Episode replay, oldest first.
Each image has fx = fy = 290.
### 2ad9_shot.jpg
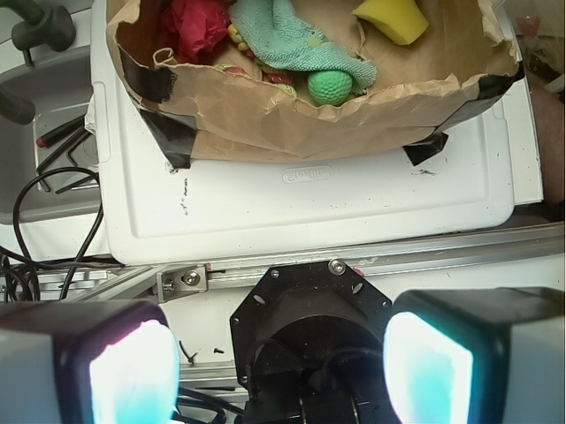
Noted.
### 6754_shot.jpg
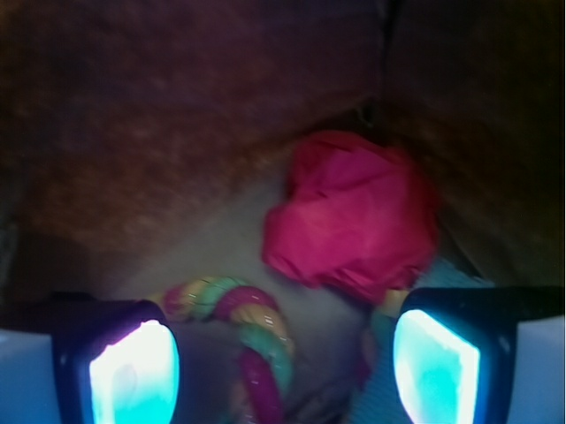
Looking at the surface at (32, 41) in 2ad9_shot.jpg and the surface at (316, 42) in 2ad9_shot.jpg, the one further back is the surface at (32, 41) in 2ad9_shot.jpg.
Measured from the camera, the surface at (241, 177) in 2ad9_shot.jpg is 12 inches away.
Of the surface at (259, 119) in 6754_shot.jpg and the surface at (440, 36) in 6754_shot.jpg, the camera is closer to the surface at (440, 36) in 6754_shot.jpg.
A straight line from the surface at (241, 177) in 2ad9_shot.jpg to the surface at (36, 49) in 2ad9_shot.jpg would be 12 inches long.
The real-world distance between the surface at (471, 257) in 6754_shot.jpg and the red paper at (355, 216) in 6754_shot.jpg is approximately 3 inches.
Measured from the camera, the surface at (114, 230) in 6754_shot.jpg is 5 inches away.
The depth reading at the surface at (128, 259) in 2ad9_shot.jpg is 12 inches.
